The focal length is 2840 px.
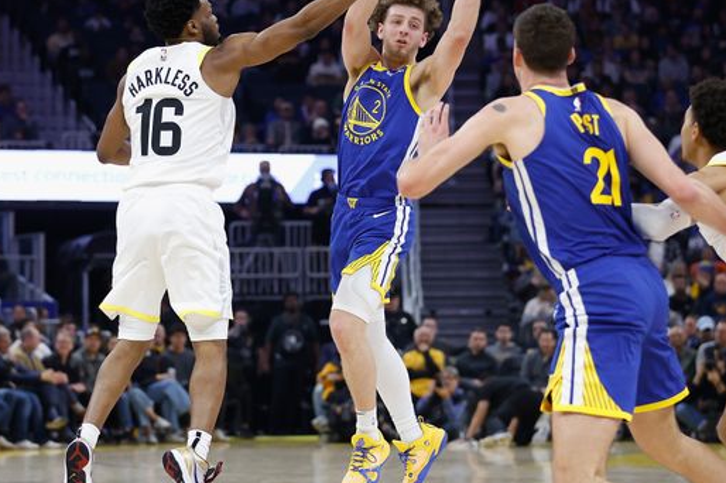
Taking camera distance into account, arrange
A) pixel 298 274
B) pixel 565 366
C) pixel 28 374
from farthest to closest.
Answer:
1. pixel 298 274
2. pixel 28 374
3. pixel 565 366

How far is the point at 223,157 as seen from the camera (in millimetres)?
12999

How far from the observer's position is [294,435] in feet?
112

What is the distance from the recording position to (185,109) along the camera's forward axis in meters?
12.8

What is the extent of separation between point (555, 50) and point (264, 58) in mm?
2723

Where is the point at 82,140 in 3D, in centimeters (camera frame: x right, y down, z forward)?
(-384, -138, 3891)

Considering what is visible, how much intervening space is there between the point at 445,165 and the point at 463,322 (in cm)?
2916

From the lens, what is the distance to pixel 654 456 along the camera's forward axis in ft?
34.6

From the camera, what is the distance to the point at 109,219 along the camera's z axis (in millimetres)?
40318

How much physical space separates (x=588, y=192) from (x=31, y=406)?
67.9 ft

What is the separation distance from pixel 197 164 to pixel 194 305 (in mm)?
641

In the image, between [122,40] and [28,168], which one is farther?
[122,40]

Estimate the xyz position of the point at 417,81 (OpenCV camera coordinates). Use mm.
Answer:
(263, -777, 13745)

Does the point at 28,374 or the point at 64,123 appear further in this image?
the point at 64,123

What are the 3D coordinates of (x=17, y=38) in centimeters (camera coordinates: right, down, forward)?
(-540, -317, 4443)

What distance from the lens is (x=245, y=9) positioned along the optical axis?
4664cm

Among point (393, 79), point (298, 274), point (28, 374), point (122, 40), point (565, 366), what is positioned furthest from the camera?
point (122, 40)

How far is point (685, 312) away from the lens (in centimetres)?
3203

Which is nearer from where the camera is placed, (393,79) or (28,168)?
(393,79)

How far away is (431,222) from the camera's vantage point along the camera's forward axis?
41426 millimetres

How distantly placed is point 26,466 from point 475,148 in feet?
49.1

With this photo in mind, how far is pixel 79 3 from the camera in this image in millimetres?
46168

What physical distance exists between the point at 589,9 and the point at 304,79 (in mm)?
4942
